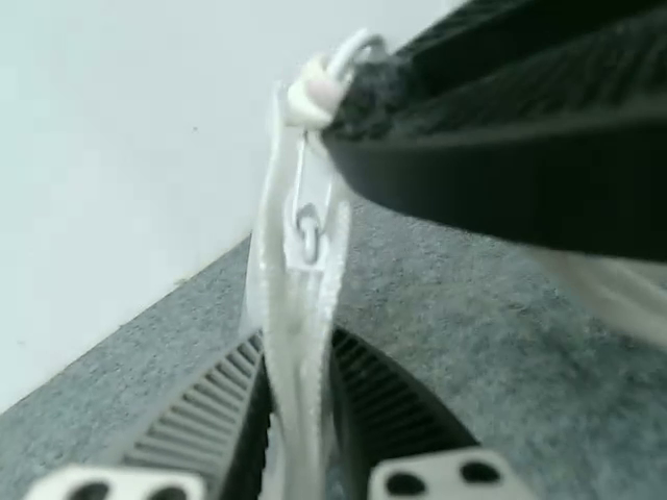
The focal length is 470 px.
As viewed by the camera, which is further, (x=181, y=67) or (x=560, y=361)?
(x=181, y=67)

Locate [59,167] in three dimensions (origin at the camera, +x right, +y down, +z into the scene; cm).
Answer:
(-23.4, -7.3, 40.4)

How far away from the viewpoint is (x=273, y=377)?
107 millimetres

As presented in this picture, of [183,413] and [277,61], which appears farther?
[277,61]

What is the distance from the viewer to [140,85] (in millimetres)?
431

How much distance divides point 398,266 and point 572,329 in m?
0.143

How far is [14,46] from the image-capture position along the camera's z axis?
36.4 centimetres

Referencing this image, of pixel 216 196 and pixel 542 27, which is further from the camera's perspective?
pixel 216 196

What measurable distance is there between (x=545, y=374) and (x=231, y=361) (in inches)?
8.34

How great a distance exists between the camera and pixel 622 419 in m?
0.225

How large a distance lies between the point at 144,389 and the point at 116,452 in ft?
1.071

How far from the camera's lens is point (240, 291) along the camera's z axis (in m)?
0.440

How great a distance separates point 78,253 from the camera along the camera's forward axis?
0.428 metres

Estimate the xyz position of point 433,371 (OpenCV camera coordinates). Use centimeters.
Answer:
(6.0, 7.2, 28.4)

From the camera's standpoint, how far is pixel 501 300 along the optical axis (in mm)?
313

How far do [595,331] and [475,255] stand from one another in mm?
110

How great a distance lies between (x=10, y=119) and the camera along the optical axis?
14.69 inches
